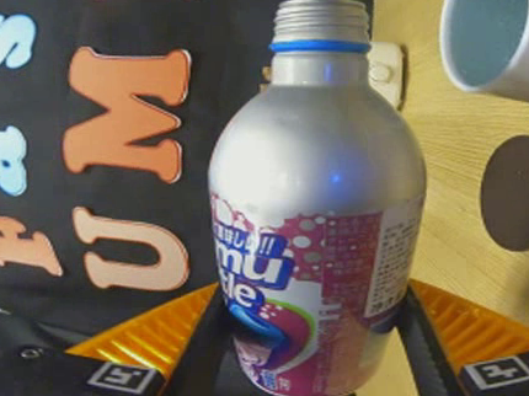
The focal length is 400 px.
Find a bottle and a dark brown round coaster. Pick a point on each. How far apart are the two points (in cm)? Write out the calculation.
Bottle: at (319, 169), depth ≈ 9.4 cm
Dark brown round coaster: at (521, 181), depth ≈ 20.4 cm
Gap across the image ≈ 12.3 cm
Depth gap = 20.4 - 9.4 = 11.0 cm
Straight-line distance = √(gap across the image² + depth gap²) = √(12.3² + 11.0²) = 16.5 cm
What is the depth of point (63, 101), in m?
0.744
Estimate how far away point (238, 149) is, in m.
0.102
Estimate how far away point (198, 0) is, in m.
0.710
